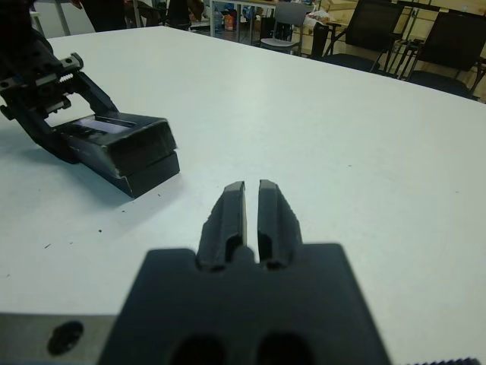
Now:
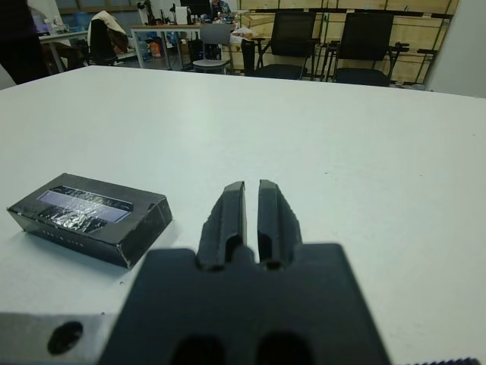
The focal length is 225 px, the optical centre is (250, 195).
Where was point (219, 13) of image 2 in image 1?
out of view
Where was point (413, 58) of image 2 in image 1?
out of view
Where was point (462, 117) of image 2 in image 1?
out of view
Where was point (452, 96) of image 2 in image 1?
out of view
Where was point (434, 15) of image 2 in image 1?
out of view
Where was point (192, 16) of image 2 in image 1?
out of view
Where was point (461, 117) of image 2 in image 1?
out of view
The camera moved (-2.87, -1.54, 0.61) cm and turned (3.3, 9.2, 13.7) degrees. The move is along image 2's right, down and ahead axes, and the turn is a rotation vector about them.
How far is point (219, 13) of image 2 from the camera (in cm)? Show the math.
Same point in image 1: out of view, so can't triangulate
Depth ~ 280.8 cm
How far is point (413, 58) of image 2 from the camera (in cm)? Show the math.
Same point in image 1: out of view, so can't triangulate
Depth ~ 222.1 cm
